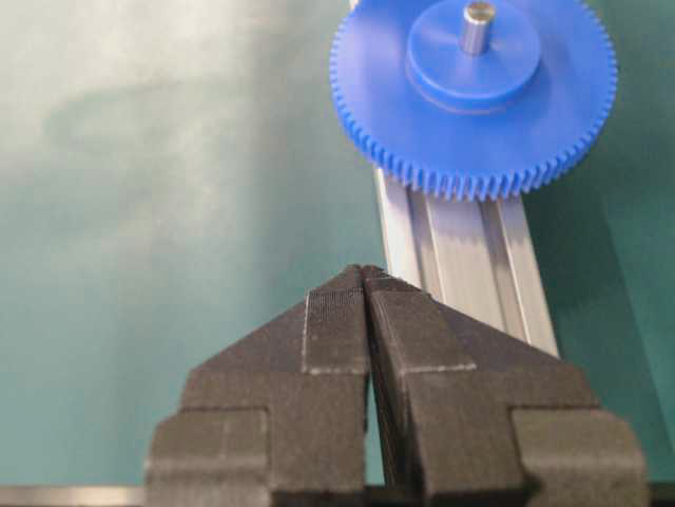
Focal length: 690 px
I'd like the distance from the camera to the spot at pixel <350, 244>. I'd say 30.9 cm.
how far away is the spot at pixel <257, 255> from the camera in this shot 31.0 cm.
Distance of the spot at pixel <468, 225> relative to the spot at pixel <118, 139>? I get 17.8 cm.
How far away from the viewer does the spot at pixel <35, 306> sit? I'd estimate 30.7 cm.
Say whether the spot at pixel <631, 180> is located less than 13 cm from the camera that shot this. no
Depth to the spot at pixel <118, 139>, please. Roughly 34.1 cm.
